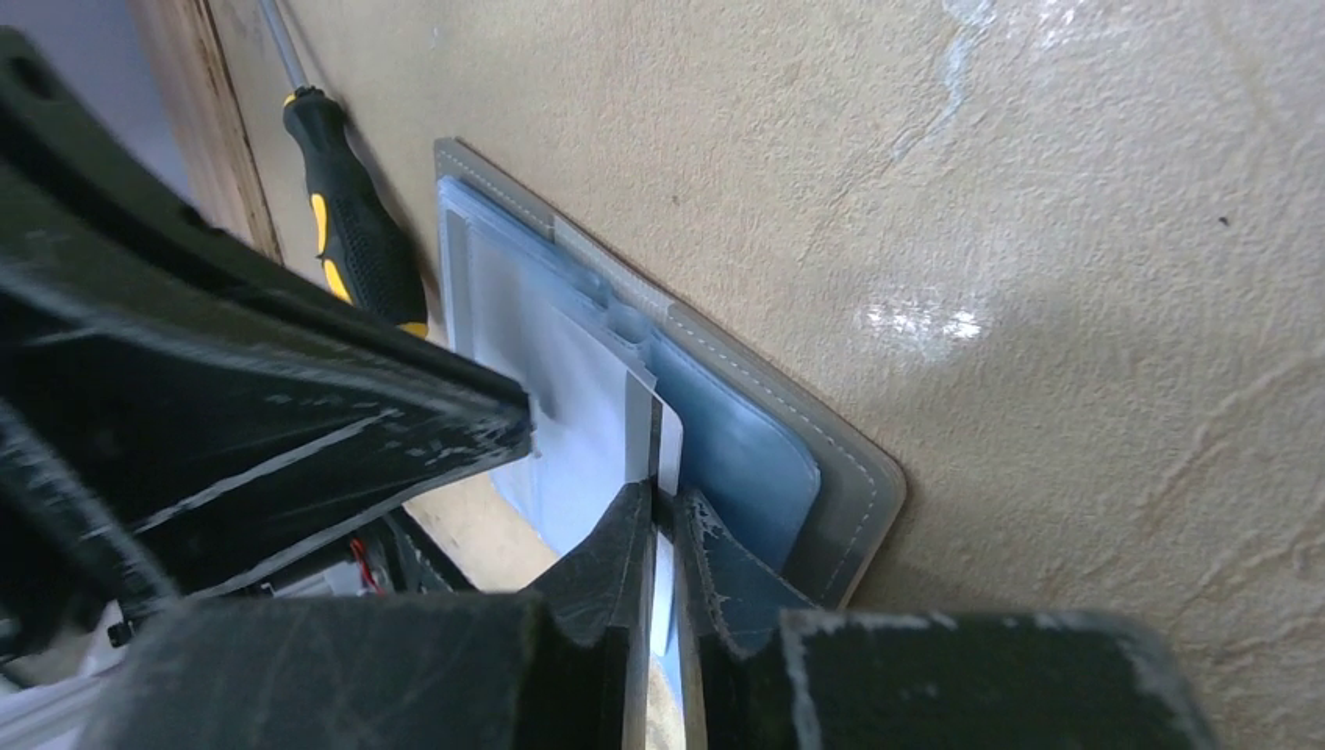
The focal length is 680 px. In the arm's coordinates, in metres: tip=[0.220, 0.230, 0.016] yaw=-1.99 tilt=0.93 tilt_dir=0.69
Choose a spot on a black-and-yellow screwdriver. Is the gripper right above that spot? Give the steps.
Black-and-yellow screwdriver: pixel (366, 250)
Where the gripper would land: (666, 504)
Gap right in the image ≈ -0.143 m
Gap up in the image ≈ 0.031 m
Image right, in the arm's axes = (cos(yaw), sin(yaw)) = (cos(-1.99), sin(-1.99)) = (-0.407, -0.913)
Image up, in the arm's axes = (-sin(yaw), cos(yaw)) = (0.913, -0.407)
Move = gap right · image right + gap up · image up = -0.143 · (-0.407, -0.913) + 0.031 · (0.913, -0.407) = (0.087, 0.118) m
Goal = tip + move = (0.220, 0.230) + (0.087, 0.118) = (0.307, 0.348) m
Distance to move = √(0.087² + 0.118²) = 0.147 m
Lined up (within 0.02 m)? 0.147 ≥ 0.02, so no
